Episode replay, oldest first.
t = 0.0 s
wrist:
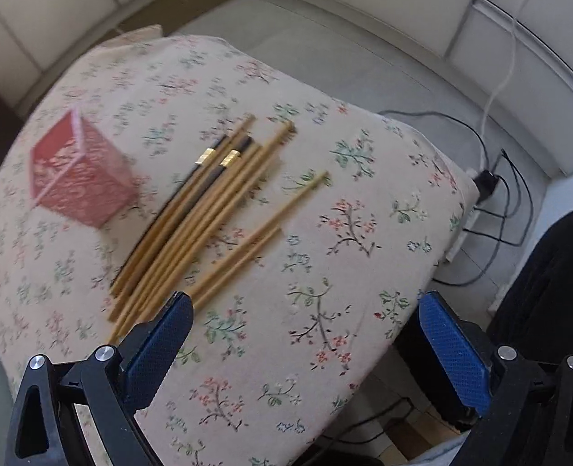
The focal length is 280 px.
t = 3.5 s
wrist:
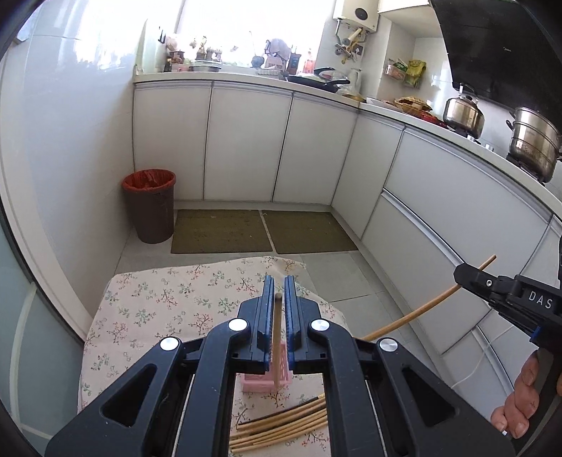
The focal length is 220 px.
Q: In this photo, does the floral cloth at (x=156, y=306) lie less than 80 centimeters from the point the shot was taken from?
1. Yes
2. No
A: 1
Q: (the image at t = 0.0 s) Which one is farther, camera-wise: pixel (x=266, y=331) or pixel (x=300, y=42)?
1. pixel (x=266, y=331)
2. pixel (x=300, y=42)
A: 2
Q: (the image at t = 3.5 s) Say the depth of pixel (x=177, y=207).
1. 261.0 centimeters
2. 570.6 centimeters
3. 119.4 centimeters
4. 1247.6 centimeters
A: 3
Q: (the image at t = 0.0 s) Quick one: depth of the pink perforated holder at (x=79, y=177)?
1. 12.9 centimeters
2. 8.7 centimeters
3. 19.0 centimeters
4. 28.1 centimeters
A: 3
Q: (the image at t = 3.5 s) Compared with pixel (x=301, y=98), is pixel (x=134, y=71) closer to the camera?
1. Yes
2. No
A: 1
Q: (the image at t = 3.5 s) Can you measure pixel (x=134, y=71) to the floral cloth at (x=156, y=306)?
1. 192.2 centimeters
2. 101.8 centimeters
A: 2
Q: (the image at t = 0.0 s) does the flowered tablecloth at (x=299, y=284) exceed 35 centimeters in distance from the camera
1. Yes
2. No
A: 2
